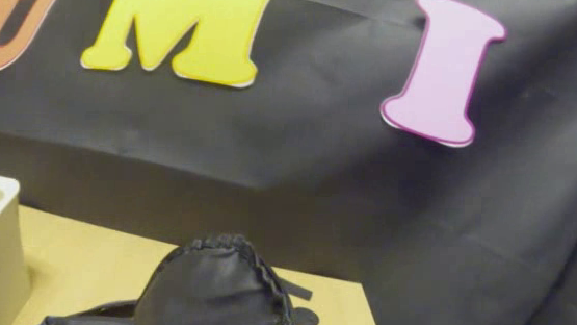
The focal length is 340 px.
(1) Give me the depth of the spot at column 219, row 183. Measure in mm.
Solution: 618mm from the camera.
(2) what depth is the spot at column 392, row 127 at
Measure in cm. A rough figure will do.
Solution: 57cm from the camera.
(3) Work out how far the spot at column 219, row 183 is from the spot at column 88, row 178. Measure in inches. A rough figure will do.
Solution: That's roughly 11in.
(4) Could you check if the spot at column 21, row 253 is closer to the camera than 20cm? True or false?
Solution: false
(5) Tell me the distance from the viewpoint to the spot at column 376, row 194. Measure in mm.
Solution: Looks like 611mm.
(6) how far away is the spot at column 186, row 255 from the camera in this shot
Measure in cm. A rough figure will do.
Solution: Approximately 18cm.
